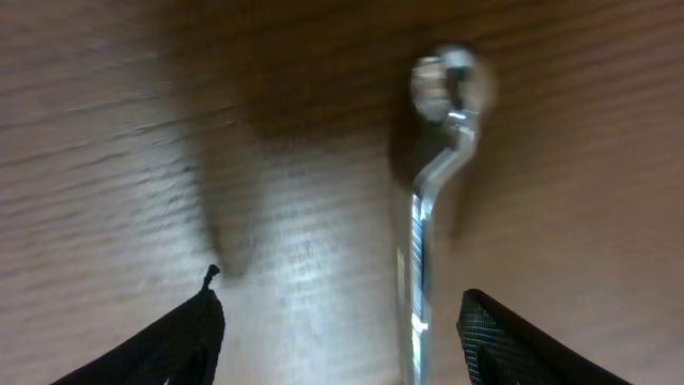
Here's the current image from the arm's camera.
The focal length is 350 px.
Tell me which of the point at (662,232) and the point at (71,170) is more distant from the lens. Answer: The point at (662,232) is the farther one.
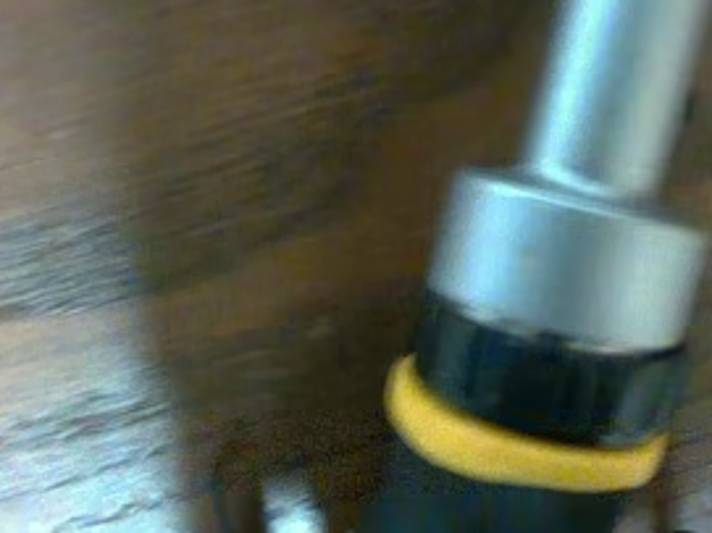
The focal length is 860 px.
Tell me which of the point at (579,277) and the point at (405,261) is more distant from the lens. Answer: The point at (405,261) is the farther one.
